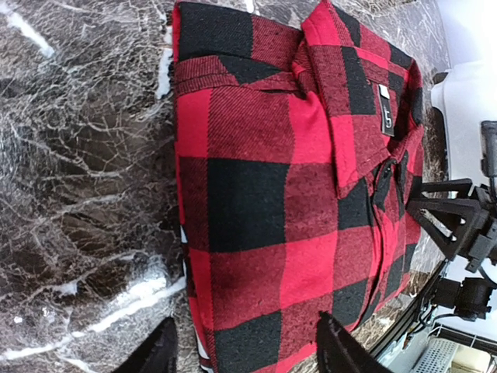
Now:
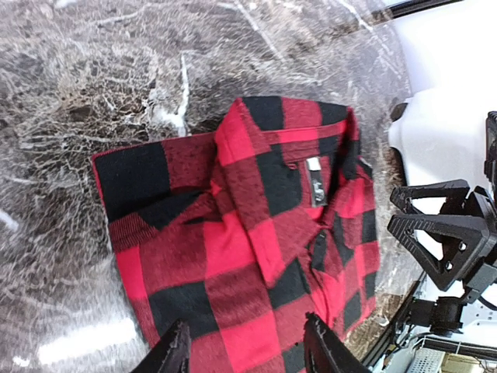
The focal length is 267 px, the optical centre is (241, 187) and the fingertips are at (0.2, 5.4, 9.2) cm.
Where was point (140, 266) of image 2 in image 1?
[208, 116]
